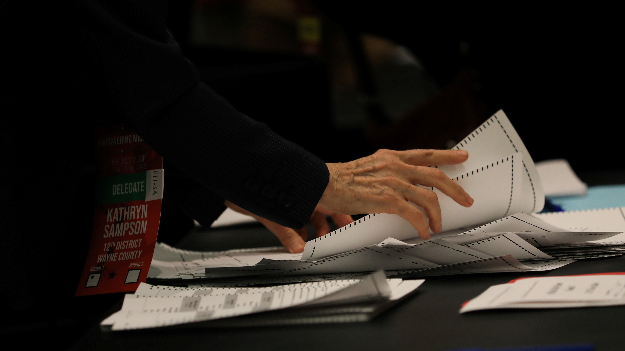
### Check whether the red delegate badge measures more than 20 centimetres from side to side.
[A] No [B] Yes
A

### Tell me how long the red delegate badge is, end to end.
[A] 20.5 centimetres [B] 34.9 centimetres
A

### Depth of the folded ballot at column 262, row 303 from the viewer?
[A] 195.1 centimetres [B] 49.0 centimetres [C] 97.8 centimetres
C

### Camera-to-red delegate badge range?
[A] 119.3 centimetres [B] 233.2 centimetres [C] 31.2 centimetres [D] 61.0 centimetres
A

